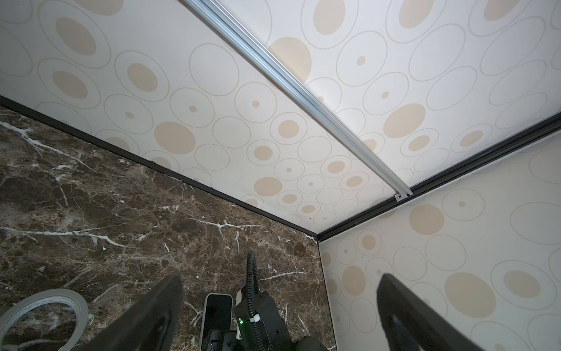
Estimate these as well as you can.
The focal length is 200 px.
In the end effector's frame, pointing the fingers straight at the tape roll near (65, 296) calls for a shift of 33.8 cm left and 21.3 cm down.
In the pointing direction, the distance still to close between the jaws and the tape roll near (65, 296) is 13.4 cm.
